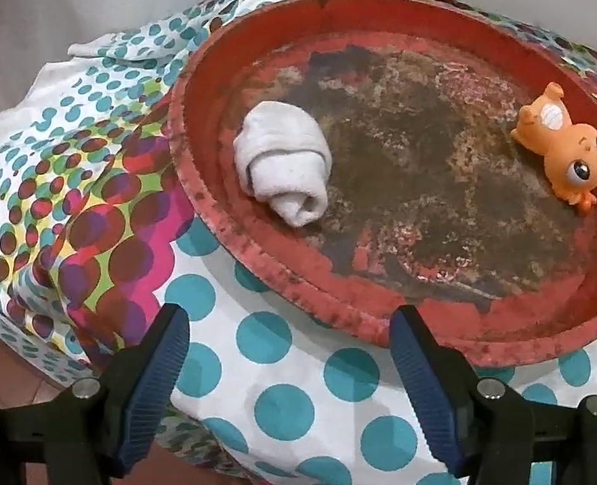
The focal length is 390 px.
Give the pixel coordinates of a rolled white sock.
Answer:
[285,166]

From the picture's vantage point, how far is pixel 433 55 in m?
0.312

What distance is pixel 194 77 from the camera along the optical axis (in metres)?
0.218

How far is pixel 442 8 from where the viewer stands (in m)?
0.298

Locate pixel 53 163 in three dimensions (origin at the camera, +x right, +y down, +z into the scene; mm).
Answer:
(-255, -77, 345)

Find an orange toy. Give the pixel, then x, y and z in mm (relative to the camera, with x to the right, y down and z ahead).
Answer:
[566, 154], at (173, -52, 205)

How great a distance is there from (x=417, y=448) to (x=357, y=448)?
2.6cm

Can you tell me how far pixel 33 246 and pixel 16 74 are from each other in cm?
77.7

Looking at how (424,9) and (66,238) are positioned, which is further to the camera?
(424,9)

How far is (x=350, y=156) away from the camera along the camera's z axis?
23.4cm

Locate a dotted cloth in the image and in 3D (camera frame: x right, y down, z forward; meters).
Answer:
(352, 377), at (0.023, 0.059, 0.162)

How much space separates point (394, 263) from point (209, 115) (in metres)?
0.148

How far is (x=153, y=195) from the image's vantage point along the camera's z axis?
209 mm

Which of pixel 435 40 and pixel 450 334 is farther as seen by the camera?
pixel 435 40

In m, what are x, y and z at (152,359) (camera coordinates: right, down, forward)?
(-0.035, 0.029, 0.089)

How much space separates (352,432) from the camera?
149mm

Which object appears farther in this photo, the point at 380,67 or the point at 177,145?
the point at 380,67

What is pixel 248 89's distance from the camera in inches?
10.42

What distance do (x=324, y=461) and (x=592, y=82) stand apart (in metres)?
0.461

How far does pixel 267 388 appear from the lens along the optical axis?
15.8 centimetres
